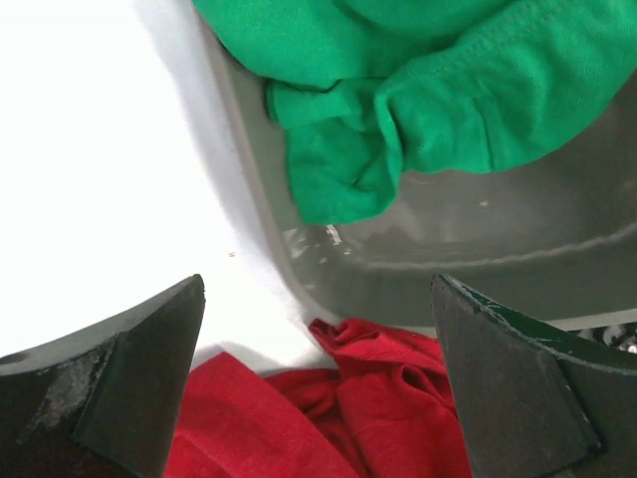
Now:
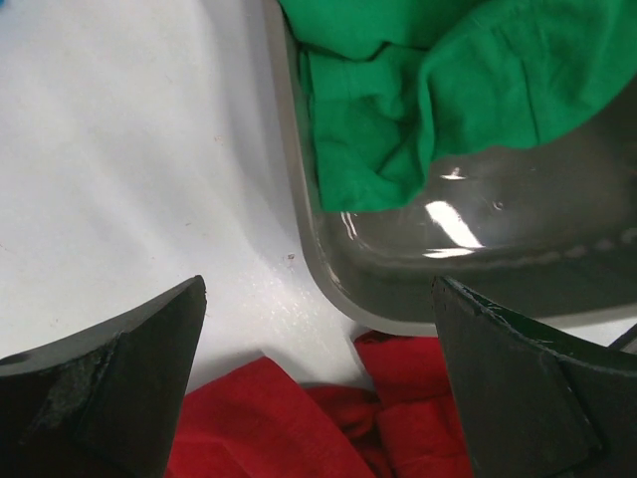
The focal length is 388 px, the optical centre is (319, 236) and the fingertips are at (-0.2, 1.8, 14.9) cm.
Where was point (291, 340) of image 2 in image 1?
[248, 333]
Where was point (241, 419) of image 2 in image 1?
[202, 412]
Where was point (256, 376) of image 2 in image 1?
[216, 371]
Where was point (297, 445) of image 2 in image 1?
[259, 429]
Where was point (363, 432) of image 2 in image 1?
[325, 409]
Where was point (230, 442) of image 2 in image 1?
[191, 433]
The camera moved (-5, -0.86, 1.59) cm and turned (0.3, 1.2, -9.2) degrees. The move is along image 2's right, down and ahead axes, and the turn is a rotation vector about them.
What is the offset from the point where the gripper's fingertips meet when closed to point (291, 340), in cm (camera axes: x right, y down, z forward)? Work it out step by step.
Same point in image 1: (248, 333)
Lens distortion: small
With the camera's turn undone = (248, 333) rotated by (-0.3, -1.2, 9.2) degrees = (225, 322)
Disparity in x = 225 - 291 = -66 px
Pixels from centre = 225 - 319 = -94 px
Depth = (focal length · move right - pixels from centre · move ahead) / disparity = (388 · (-5) - (-94) · 1.59) / (-66) = (-1940 - (-149.46)) / (-66) = -1790.54 / (-66) = 27.1 cm
Right of the camera = (x - centre x) · depth / focal length = (291 - 319) · 27.1 / 388 = -2.0 cm
Down from the camera = (y - centre y) · depth / focal length = (340 - 236) · 27.1 / 388 = 7.3 cm
From the fingertips = (right, down, depth) - fingertips = (-2.0, 7.3, 27.1) - (-0.2, 1.8, 14.9) = (-1.8, 5.5, 12.2) cm
If I closed now, would that point be between the fingertips? no
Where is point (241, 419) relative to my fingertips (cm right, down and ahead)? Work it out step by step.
Same point in image 1: (202, 412)
Lens distortion: small
With the camera's turn undone = (202, 412) rotated by (-0.3, -1.2, 9.2) degrees = (166, 394)
Disparity in x = 166 - 241 = -75 px
Pixels from centre = 166 - 319 = -153 px
Depth = (focal length · move right - pixels from centre · move ahead) / disparity = (388 · (-5) - (-153) · 1.59) / (-75) = (-1940 - (-243.27)) / (-75) = -1696.73 / (-75) = 22.6 cm
Right of the camera ≈ -4.6 cm
Down from the camera ≈ 10.9 cm
From the fingertips = (right, down, depth) - fingertips = (-4.6, 10.9, 22.6) - (-0.2, 1.8, 14.9) = (-4.4, 9.1, 7.7) cm
If I closed now, would that point be between the fingertips? no
